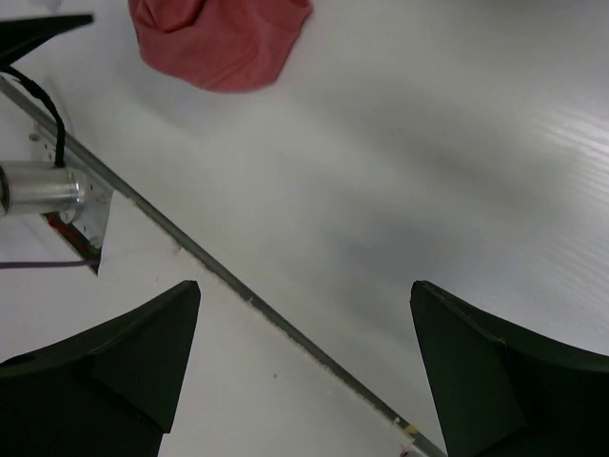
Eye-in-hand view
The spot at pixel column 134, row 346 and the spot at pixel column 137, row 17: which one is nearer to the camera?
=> the spot at pixel column 134, row 346
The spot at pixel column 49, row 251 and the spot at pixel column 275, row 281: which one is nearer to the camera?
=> the spot at pixel column 275, row 281
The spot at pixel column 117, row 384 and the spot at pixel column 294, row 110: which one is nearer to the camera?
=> the spot at pixel column 117, row 384
